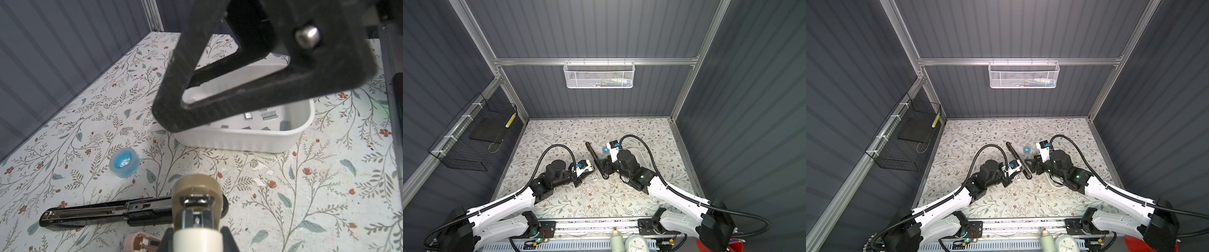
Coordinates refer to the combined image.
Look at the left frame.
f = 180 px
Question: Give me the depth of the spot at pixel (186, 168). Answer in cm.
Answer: 32.1 centimeters

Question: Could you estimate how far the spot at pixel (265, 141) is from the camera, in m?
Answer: 0.282 meters

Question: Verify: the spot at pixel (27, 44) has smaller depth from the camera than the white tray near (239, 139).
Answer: no

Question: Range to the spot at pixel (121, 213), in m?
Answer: 0.261 meters

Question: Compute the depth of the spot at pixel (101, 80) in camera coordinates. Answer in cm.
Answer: 56.1 centimeters

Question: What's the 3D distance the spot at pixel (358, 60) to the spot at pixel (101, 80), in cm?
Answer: 62.5 centimeters

